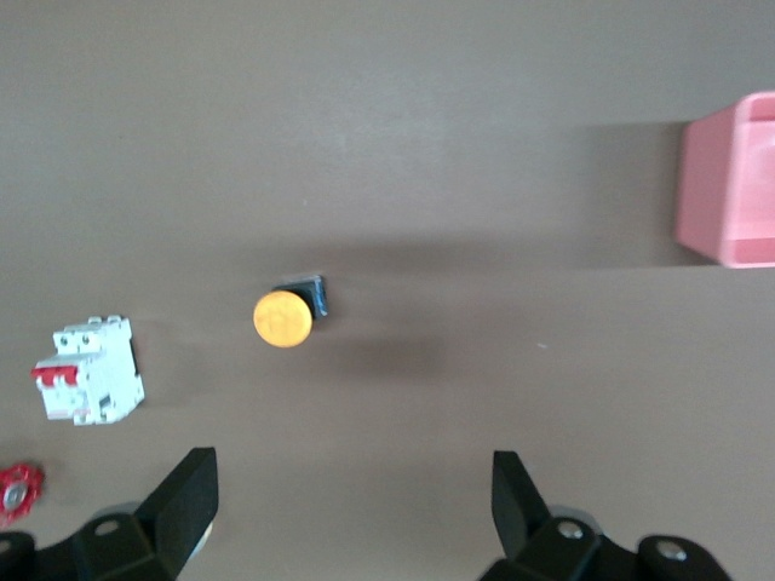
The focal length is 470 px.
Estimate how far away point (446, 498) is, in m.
0.434
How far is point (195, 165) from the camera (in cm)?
37.2
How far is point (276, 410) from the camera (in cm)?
41.8
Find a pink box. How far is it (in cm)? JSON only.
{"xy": [732, 182], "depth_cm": 29.7}
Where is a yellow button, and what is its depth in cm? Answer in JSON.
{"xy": [285, 318], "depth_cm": 31.9}
